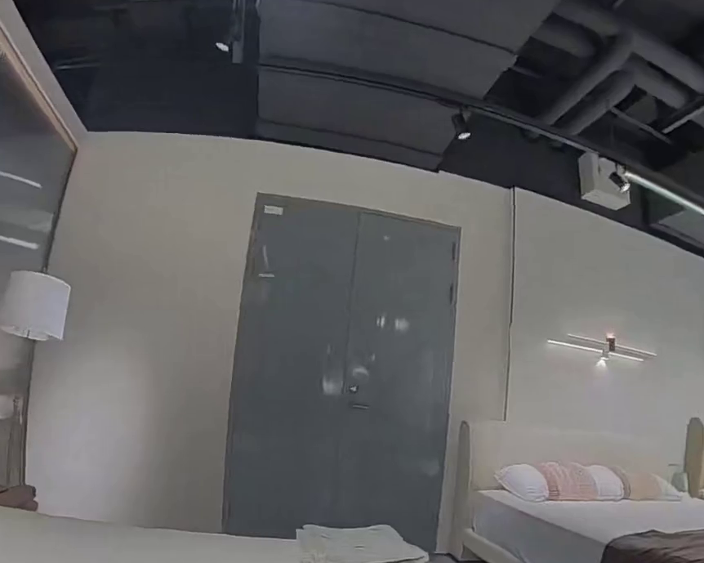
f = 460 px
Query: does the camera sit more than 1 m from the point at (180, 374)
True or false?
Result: true
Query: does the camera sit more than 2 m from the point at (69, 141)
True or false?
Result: true
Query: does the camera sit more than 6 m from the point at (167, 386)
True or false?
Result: false
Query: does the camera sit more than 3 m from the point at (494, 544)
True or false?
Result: false
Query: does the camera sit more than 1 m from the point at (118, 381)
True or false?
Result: true
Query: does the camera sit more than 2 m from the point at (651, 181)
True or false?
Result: true
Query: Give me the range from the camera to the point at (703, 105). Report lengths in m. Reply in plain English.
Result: 2.85 m.
